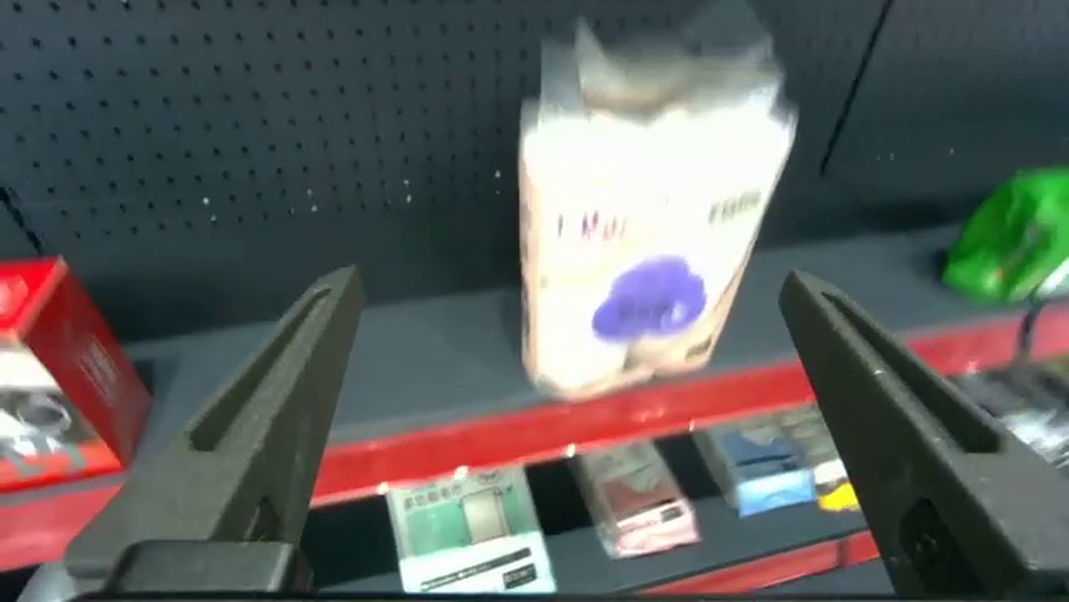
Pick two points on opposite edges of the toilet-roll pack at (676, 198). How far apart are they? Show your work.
Physical span ≈ 14.9 cm
Edges: (520, 202), (771, 197)
Span in pixels = √((771 - 520)² + (202 - 197)²) = 251 px
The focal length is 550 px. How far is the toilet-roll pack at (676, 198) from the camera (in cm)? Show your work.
Depth = focal length · physical span / span in pixels = 550 · 14.9 / 251 = 32.6 cm
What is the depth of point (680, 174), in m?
0.29
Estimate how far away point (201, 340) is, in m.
0.43
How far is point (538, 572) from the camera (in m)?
0.65
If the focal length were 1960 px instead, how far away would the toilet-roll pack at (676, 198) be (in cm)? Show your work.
Depth = focal length · physical span / span in pixels = 1960 · 14.9 / 251 = 116.4 cm
